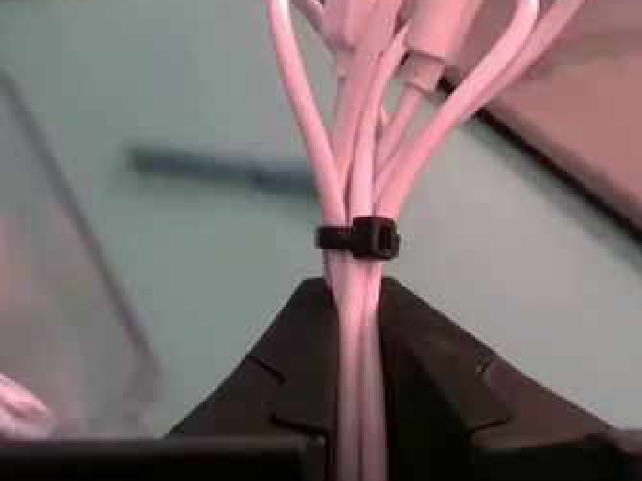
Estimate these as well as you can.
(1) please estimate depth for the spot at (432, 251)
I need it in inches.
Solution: 15 in
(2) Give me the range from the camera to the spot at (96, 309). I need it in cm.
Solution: 33 cm
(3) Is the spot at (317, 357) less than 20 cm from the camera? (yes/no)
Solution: yes
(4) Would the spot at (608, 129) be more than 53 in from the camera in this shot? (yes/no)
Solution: yes
